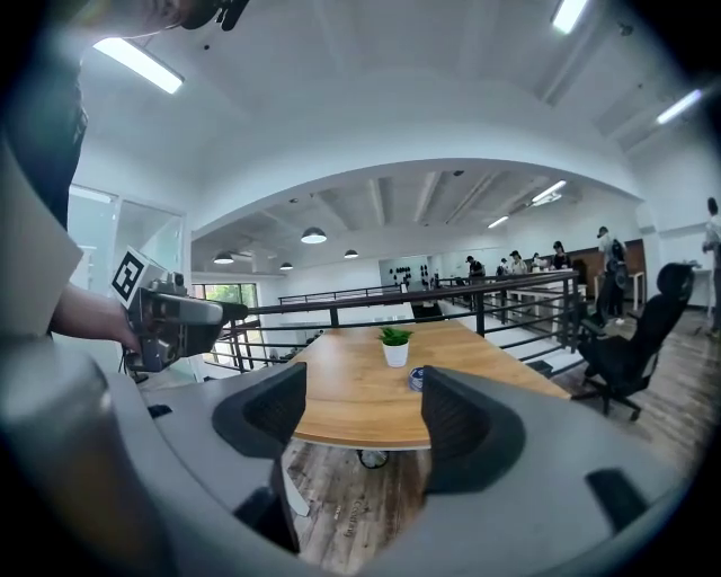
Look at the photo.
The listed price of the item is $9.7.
For this photo, is point (x=229, y=295) or the tape at (x=414, y=380) closer to the camera? Reply in plain English. Answer: That would be the tape at (x=414, y=380).
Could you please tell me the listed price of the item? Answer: The listed price of the item is $9.7.
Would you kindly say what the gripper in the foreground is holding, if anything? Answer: Nothing; its jaws are open and empty.
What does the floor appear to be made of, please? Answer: Wood or wood-look planks.
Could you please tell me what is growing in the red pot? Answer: The pot is white, with a green plant.
